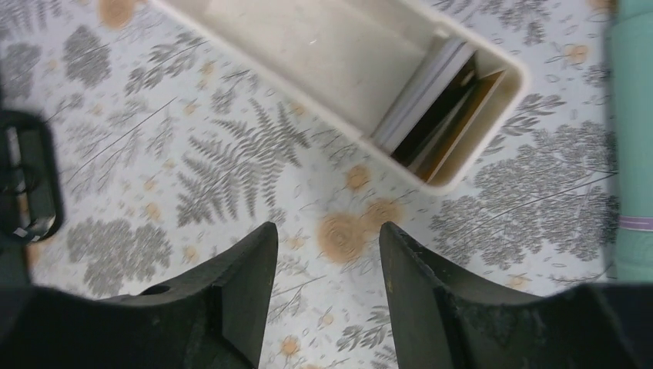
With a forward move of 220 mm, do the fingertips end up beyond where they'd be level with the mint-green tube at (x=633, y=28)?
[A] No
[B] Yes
B
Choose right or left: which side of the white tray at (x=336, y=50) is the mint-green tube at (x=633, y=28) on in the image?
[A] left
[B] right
B
